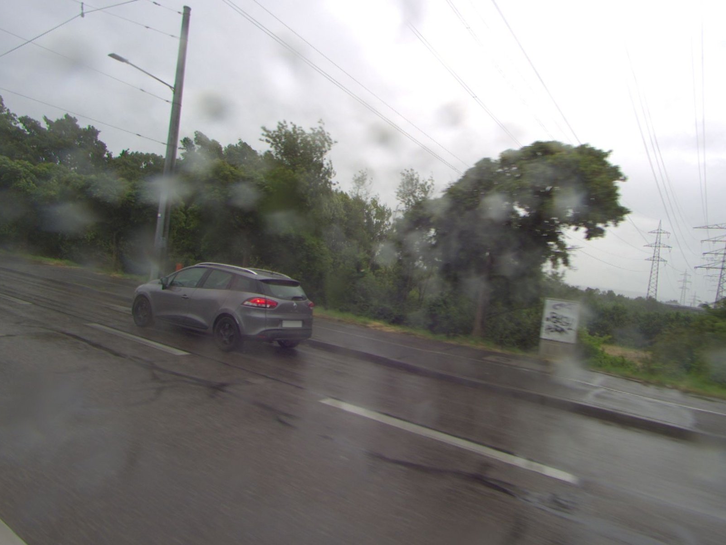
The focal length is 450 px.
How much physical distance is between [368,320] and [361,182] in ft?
34.1

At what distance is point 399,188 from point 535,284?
10842mm

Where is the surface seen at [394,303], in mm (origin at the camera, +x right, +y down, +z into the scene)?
(1246, 1154, 17113)

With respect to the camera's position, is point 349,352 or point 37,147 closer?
point 349,352

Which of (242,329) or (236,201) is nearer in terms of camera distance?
(242,329)

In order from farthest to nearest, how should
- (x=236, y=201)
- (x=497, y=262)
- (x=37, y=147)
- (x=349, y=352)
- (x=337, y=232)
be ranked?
(x=37, y=147) → (x=337, y=232) → (x=236, y=201) → (x=497, y=262) → (x=349, y=352)

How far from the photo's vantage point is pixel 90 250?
3838 centimetres

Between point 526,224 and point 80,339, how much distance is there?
29.6ft

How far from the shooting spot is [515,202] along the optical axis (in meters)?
9.24

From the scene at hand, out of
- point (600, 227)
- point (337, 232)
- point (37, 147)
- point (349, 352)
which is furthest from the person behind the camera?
point (37, 147)

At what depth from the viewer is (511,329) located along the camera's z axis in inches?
588

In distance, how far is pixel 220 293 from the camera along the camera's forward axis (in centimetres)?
817

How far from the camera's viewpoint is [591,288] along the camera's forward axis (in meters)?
13.1

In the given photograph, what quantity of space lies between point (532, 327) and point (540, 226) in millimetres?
5736

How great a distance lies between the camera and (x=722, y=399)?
7.99 m

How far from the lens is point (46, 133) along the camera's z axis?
41265mm

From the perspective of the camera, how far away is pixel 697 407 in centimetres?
724

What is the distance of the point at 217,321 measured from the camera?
26.5 feet

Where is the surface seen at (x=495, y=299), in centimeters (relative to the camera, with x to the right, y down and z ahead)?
(373, 72, 1233)

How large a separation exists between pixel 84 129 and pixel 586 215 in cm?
5139

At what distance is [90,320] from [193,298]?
7.82 ft

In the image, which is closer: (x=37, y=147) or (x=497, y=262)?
(x=497, y=262)

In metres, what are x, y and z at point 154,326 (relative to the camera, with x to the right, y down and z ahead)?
(-4.09, 1.04, 9.10)
